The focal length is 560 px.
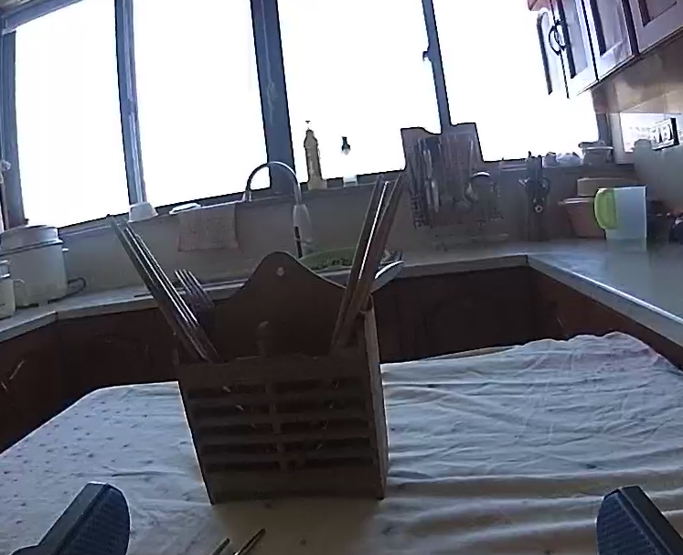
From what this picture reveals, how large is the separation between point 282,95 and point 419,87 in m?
0.54

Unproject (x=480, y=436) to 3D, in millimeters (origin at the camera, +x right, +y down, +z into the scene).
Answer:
(122, 138, 469)

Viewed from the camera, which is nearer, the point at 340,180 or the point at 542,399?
the point at 542,399

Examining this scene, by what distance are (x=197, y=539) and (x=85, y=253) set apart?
6.858 feet

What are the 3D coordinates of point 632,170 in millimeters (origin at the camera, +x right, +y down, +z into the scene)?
(1070, -415, 1870)

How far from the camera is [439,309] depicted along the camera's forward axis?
147.6 centimetres

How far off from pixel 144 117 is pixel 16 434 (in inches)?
58.02

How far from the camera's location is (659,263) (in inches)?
39.19

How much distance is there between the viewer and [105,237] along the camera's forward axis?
217.4 cm

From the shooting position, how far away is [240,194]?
88.14 inches

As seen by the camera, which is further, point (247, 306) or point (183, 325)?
point (247, 306)

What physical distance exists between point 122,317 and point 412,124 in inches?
50.90

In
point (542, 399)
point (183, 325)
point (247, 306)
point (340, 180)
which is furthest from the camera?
point (340, 180)

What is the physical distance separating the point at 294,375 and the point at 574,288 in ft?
2.55

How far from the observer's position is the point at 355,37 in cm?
214.6

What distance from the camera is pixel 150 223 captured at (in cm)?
215.6

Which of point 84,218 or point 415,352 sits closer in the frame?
point 415,352

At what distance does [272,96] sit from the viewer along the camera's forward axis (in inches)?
86.06

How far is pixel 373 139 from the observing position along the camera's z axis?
2.17 m

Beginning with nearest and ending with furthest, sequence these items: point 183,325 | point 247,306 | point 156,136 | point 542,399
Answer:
point 183,325, point 247,306, point 542,399, point 156,136

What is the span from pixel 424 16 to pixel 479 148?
662 mm

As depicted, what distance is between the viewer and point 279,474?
403 millimetres

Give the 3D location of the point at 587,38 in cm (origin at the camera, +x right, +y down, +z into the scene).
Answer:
(68.9, -69.4, 139.7)
